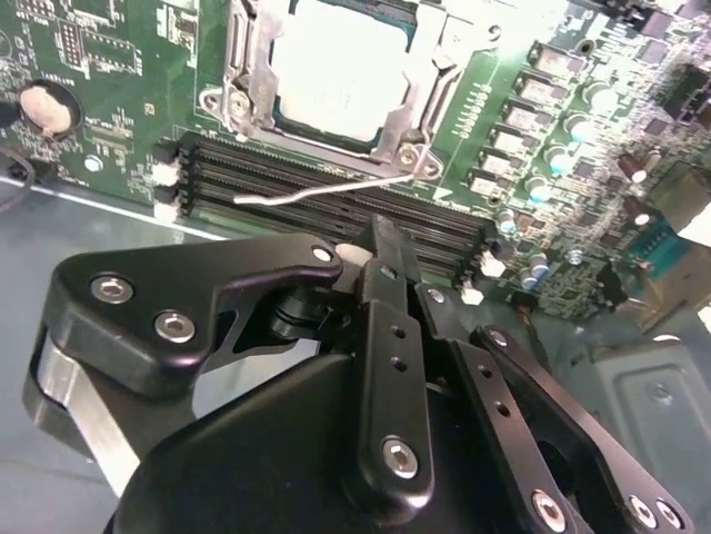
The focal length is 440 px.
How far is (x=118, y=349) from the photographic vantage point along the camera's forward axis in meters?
0.065

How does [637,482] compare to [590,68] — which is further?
[590,68]

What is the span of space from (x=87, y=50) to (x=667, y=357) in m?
0.261

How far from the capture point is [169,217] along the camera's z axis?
0.200 metres

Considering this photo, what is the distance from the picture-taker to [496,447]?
74mm

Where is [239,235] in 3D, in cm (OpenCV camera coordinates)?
(-5.8, -1.5, 22.3)

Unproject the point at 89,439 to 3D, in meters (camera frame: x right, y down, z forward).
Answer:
(-0.042, 0.028, 0.068)

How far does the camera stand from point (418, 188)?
19.7 centimetres

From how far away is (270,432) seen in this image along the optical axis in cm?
6.6

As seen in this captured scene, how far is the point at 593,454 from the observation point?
0.089 meters

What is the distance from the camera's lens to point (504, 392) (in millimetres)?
90

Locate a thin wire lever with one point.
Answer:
[334,189]

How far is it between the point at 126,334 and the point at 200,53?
0.139 metres

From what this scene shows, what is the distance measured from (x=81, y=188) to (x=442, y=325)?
19.5 centimetres

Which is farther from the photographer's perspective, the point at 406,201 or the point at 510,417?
the point at 406,201

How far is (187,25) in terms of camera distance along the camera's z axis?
0.525 ft

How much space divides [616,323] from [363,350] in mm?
187

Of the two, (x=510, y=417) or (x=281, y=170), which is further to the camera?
(x=281, y=170)
